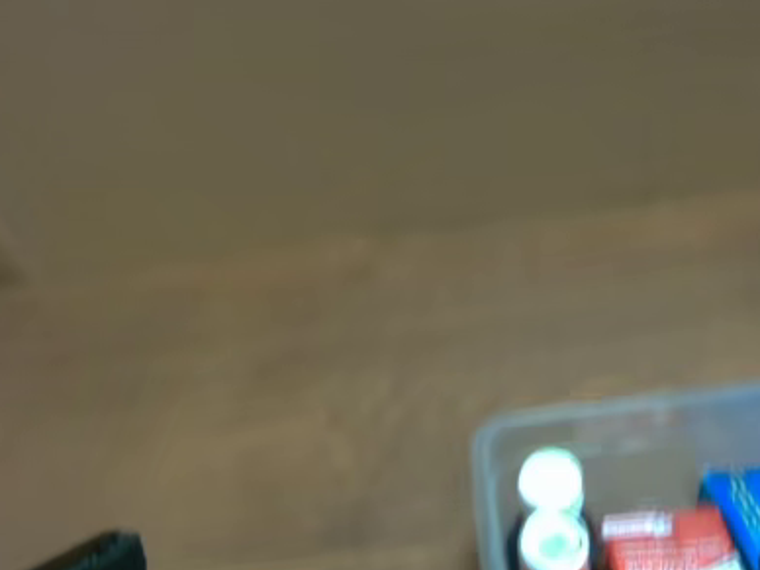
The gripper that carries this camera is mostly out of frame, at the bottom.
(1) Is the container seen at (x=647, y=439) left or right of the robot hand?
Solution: right
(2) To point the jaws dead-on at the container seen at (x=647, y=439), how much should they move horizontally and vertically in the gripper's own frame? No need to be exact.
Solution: right by 0.11m, down by 0.14m
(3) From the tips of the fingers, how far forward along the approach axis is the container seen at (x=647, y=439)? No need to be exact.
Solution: 0.23m
